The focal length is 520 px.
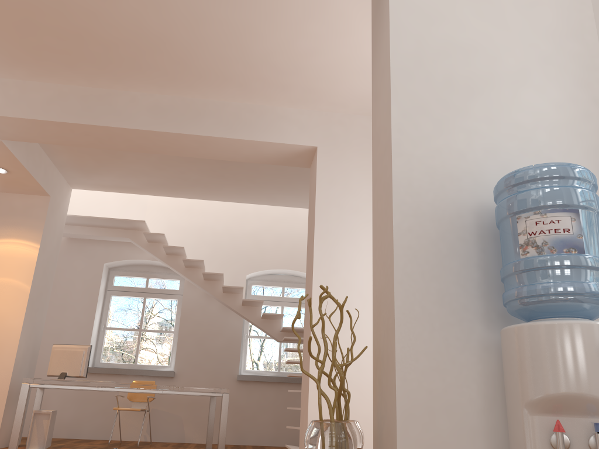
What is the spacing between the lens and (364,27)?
404cm

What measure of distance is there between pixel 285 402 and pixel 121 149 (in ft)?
15.5

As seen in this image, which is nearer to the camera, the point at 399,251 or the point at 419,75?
the point at 399,251

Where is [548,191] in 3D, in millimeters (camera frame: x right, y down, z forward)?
(907, -120, 1886)

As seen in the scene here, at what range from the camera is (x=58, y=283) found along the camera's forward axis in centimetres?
818

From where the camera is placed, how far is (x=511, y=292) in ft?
6.22

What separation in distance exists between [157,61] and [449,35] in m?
2.84

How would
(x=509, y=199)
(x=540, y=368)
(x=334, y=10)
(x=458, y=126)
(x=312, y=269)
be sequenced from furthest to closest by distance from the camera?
(x=312, y=269) → (x=334, y=10) → (x=458, y=126) → (x=509, y=199) → (x=540, y=368)

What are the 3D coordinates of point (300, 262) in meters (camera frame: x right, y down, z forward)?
(0.02, 0.64, 8.77)

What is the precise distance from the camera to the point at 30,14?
4.05 metres

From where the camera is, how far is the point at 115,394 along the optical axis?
776 cm

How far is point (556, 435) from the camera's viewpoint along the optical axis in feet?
5.35

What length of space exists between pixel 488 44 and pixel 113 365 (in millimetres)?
7498

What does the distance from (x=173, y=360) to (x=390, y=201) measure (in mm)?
6898

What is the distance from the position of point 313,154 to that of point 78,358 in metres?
3.67

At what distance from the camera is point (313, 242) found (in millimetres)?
4804

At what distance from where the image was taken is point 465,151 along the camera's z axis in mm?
2390

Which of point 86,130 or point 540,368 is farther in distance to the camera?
point 86,130

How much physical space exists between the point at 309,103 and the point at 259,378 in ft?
15.3

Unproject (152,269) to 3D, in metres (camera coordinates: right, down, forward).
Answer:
(-2.49, 0.76, 8.79)

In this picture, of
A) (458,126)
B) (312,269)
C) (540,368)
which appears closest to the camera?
(540,368)

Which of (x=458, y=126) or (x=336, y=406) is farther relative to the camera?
(x=458, y=126)

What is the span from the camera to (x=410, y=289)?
214cm
